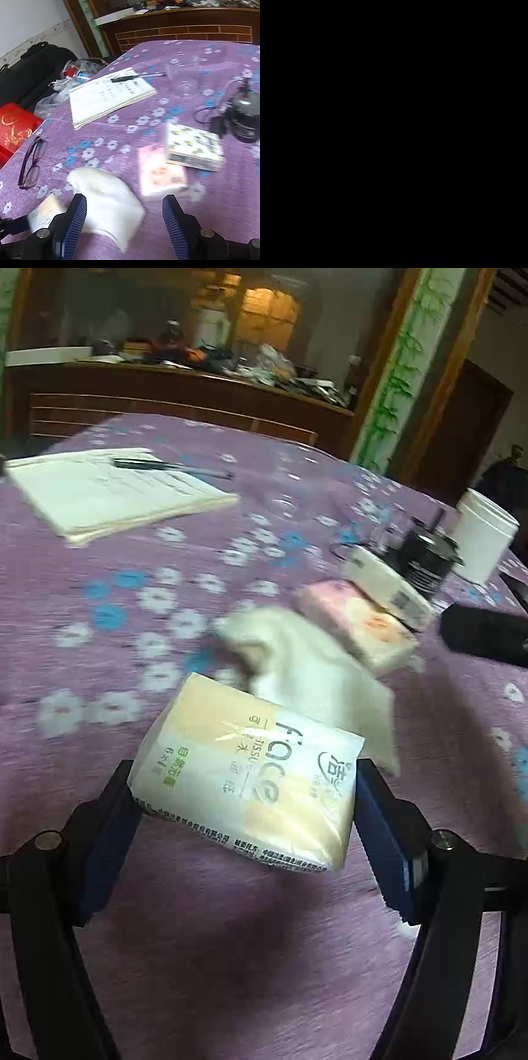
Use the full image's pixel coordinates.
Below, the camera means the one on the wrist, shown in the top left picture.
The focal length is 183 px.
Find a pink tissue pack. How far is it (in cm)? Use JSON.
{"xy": [160, 174], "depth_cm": 20.3}
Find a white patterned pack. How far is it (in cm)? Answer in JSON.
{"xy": [194, 146], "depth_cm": 19.3}
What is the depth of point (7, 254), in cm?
6.1
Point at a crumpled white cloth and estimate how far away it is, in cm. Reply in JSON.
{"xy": [109, 206], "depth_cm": 19.9}
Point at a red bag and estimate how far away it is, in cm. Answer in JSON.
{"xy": [11, 128], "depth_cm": 70.5}
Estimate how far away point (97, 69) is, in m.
1.130
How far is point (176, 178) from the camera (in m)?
0.192
